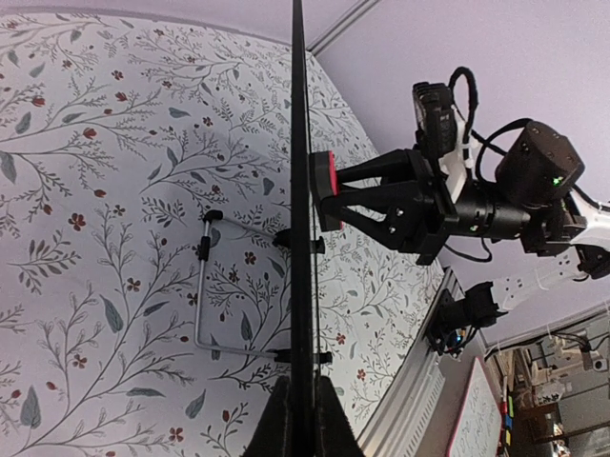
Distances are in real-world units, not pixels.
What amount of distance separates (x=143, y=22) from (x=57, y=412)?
53.2 centimetres

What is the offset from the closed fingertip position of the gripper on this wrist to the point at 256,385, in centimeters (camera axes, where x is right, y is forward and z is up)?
(-4.7, 21.3, -11.5)

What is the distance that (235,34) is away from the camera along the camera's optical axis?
588mm

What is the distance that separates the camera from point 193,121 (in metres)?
0.405

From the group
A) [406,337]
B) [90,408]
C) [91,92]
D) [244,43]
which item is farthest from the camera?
[244,43]

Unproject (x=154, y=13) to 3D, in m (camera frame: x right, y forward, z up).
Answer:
(-0.256, 0.444, 0.366)

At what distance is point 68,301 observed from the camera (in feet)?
0.708

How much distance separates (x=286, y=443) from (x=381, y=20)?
93.4 cm

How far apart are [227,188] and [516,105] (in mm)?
679

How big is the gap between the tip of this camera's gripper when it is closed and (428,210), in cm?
19.3

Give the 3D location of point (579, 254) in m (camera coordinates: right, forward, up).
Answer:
(0.467, 0.409, -0.051)

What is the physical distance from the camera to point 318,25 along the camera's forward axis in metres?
0.766

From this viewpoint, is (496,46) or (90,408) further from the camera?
(496,46)

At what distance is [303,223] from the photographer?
9.8 cm

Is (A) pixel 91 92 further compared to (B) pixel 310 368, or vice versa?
(A) pixel 91 92

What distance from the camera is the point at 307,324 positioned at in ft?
0.276

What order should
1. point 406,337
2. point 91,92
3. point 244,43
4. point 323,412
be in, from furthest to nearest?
1. point 244,43
2. point 406,337
3. point 91,92
4. point 323,412

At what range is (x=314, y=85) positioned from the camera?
732 millimetres

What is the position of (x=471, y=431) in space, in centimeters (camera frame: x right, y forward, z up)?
(37.7, 55.5, -46.3)

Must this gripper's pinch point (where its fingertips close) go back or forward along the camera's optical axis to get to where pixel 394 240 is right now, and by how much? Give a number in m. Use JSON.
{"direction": "forward", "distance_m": 0.179}

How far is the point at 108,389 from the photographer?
20.8 centimetres

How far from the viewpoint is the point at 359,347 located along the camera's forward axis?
0.441 meters

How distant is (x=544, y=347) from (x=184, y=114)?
165.1cm

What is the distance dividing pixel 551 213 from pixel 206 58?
0.540m

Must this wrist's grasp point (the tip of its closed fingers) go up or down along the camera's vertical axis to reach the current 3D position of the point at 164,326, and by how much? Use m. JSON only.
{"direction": "down", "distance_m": 0.042}

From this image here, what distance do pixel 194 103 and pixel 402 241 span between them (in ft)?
1.105

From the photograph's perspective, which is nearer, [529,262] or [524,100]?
[524,100]
